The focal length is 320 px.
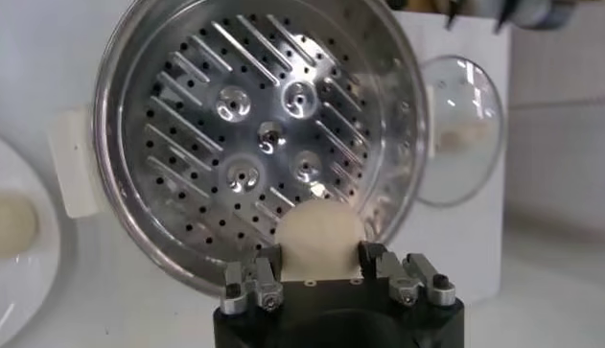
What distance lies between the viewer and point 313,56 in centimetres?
34.5

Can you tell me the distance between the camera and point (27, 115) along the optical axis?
1.227ft

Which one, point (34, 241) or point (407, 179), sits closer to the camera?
point (407, 179)

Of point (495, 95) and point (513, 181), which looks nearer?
point (495, 95)

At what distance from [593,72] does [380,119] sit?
2.422 feet

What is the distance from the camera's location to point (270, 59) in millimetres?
329

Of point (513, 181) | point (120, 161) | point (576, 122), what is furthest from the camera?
point (513, 181)

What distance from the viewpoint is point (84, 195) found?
241mm

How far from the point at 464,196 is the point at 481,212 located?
77mm

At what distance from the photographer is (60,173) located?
23.9 cm

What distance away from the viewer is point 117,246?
1.414ft

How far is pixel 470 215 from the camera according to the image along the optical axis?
2.150 ft

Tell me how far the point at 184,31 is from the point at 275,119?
11.8 centimetres

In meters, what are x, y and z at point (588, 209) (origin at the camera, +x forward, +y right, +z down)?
(0.772, 0.713, 0.088)

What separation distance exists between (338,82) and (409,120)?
9.0cm

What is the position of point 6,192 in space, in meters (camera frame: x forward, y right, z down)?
(0.368, -0.346, 0.021)

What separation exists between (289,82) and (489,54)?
49.4 cm

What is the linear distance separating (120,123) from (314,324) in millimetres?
230

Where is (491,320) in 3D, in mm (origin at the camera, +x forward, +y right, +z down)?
(619, 379, 294)

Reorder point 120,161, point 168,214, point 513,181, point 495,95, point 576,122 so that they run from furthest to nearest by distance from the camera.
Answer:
point 513,181 → point 576,122 → point 495,95 → point 168,214 → point 120,161

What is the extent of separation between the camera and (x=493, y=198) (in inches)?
26.47

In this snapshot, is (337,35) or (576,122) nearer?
(337,35)

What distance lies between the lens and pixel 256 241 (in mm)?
347
